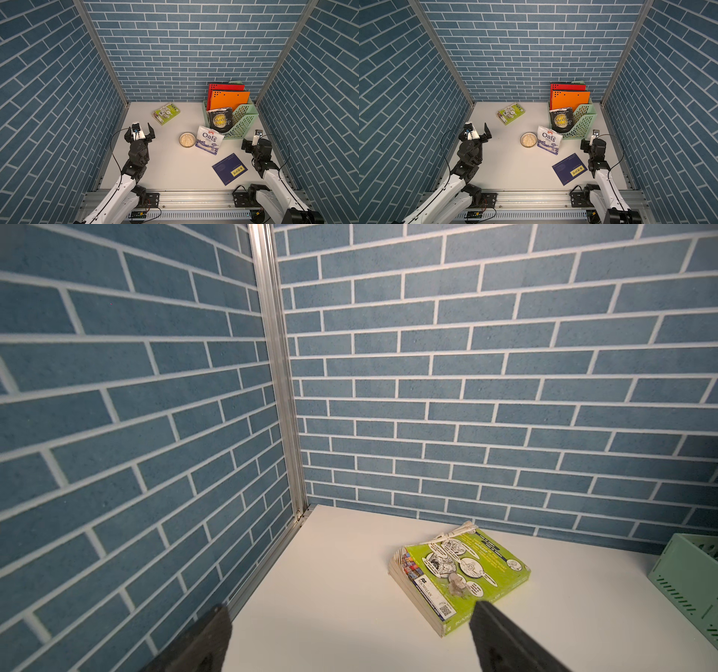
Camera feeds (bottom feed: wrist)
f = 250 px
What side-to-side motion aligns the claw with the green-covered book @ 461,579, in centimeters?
Right 17.1 centimeters.
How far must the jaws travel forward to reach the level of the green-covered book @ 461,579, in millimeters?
208 millimeters.
